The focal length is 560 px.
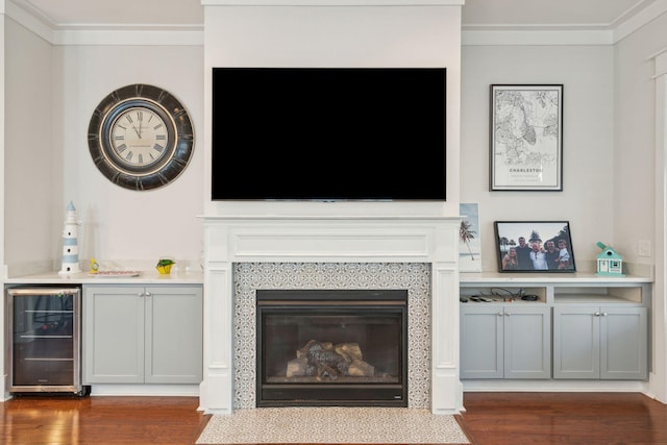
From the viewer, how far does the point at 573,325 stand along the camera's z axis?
13.2 ft

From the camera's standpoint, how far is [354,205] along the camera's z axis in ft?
12.0

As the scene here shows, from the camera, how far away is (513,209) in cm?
444

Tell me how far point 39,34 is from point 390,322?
3359 millimetres

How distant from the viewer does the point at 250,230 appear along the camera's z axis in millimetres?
3621

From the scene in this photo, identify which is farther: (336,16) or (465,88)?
(465,88)

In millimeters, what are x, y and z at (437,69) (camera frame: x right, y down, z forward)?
(667, -986, 3590)

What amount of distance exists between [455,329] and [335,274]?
865mm

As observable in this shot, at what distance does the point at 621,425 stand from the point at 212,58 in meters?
3.47

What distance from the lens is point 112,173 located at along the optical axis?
4414 mm

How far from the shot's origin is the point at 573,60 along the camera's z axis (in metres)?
4.42

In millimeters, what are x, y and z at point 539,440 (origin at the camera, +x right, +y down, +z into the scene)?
(1189, 1258, 3223)

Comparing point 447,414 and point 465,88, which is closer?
point 447,414

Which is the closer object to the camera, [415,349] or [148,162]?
[415,349]

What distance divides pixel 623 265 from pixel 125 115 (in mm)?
4050

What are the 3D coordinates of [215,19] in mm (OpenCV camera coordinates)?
(-771, -1324, 3635)

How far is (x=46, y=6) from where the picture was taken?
3971 mm

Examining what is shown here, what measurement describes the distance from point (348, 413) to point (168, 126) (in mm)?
2565

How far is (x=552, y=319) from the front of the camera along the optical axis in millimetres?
4020

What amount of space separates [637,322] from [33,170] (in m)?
4.56

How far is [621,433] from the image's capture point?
333cm
